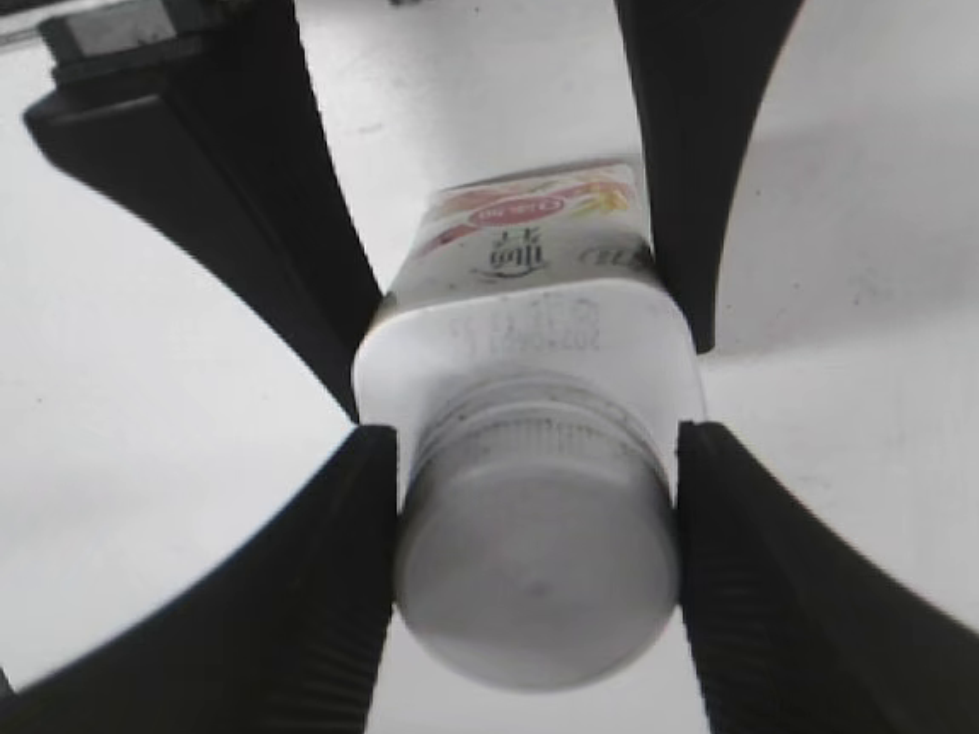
### In the wrist-mounted camera's picture, how far above or below the tool's aim does the bottle at <528, 358> appear in m?
Up: 0.015 m.

### How far is it, along the gripper's heading, from the fingertips to the bottle at <528, 358>?
A. 0.012 m
B. 0.022 m
C. 0.041 m
A

